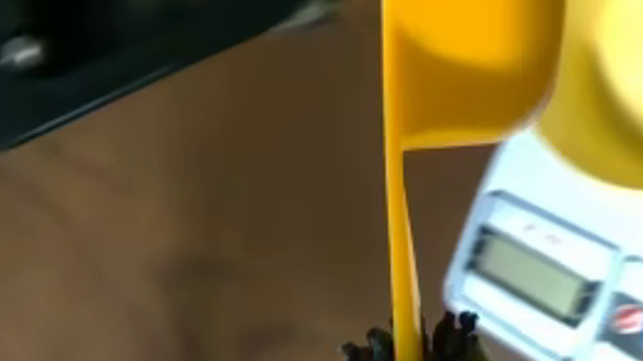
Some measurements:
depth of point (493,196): 375 millimeters
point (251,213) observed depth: 513 millimeters
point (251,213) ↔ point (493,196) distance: 186 millimeters
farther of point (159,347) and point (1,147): point (159,347)
